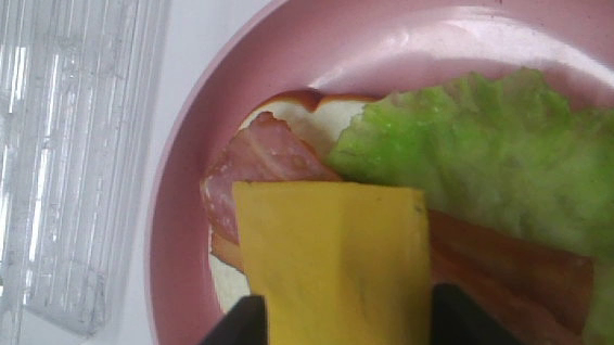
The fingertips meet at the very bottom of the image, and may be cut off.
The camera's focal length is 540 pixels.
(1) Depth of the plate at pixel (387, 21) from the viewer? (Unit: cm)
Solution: Approximately 18.0 centimetres
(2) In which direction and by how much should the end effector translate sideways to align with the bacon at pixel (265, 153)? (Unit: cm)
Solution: 2.2 centimetres left
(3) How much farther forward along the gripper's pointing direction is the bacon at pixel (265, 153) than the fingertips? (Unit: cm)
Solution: Approximately 6.7 centimetres
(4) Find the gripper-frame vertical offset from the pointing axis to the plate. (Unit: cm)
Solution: 6.0 centimetres up
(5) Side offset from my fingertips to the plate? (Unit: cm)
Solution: 1.8 centimetres right
